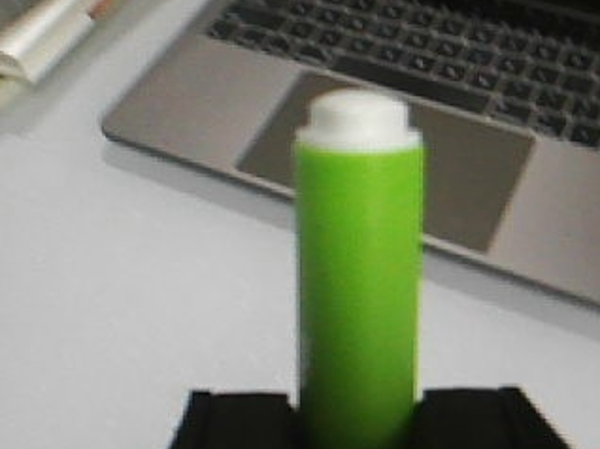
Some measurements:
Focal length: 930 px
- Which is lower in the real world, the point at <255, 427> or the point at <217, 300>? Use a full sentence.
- The one that's lower is the point at <217, 300>.
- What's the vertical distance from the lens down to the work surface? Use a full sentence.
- The lens's height over the work surface is 352 millimeters.
